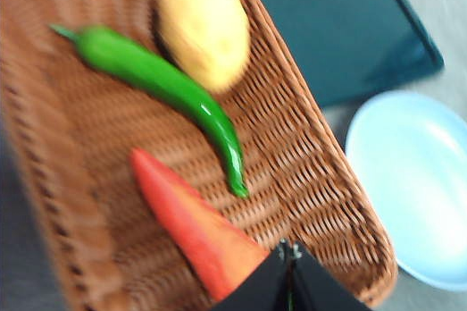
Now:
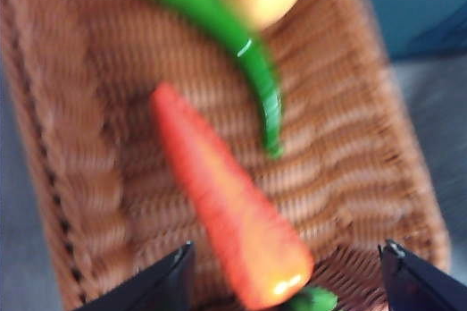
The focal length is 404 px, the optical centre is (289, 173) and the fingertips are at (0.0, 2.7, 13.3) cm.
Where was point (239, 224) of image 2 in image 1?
[219, 251]
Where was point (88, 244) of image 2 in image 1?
[96, 285]
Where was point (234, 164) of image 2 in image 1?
[208, 205]
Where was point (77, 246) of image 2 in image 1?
[87, 285]
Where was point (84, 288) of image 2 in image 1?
out of view
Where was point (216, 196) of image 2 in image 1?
[197, 232]
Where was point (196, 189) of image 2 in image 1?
[179, 229]
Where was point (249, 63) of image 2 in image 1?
[210, 123]
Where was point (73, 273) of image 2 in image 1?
[87, 308]
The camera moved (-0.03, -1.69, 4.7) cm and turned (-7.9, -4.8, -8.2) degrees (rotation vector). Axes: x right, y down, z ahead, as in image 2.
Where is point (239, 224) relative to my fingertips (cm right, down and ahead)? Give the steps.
Match in image 1: (219, 251)
Lens distortion: small
Corrected for the turn = (219, 251) rotated by (7.9, 4.8, 8.2) degrees = (248, 186)
Parallax in y = 186 - 224 = -38 px
Pixels from centre = 186 - 173 = 13 px
Depth = (focal length * move down - pixels from centre * move ahead) / parallax = (404 * (-1.69) - 13 * 4.7) / (-38) = (-682.76 - 61.1) / (-38) = -743.86 / (-38) = 19.6 cm
Right of the camera = (x - centre x) * depth / focal length = (239 - 289) * 19.6 / 404 = -2.4 cm
Down from the camera = (y - centre y) * depth / focal length = (224 - 173) * 19.6 / 404 = 2.5 cm
From the fingertips = (right, down, depth) - fingertips = (-2.4, 2.5, 19.6) - (0.0, 2.7, 13.3) = (-2.4, -0.2, 6.3) cm
Would closing now pinch that exact spot? no
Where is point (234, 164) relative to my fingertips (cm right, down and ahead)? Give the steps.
Match in image 1: (208, 205)
Lens distortion: small
Corrected for the turn = (208, 205) rotated by (7.9, 4.8, 8.2) degrees = (243, 140)
Parallax in y = 140 - 164 = -24 px
Pixels from centre = 140 - 173 = -33 px
Depth = (focal length * move down - pixels from centre * move ahead) / parallax = (404 * (-1.69) - (-33) * 4.7) / (-24) = (-682.76 - (-155.1)) / (-24) = -527.66 / (-24) = 22.0 cm
Right of the camera = (x - centre x) * depth / focal length = (234 - 289) * 22.0 / 404 = -3.0 cm
Down from the camera = (y - centre y) * depth / focal length = (164 - 173) * 22.0 / 404 = -0.5 cm
From the fingertips = (right, down, depth) - fingertips = (-3.0, -0.5, 22.0) - (0.0, 2.7, 13.3) = (-3.0, -3.2, 8.7) cm
Would closing now pinch that exact spot? no
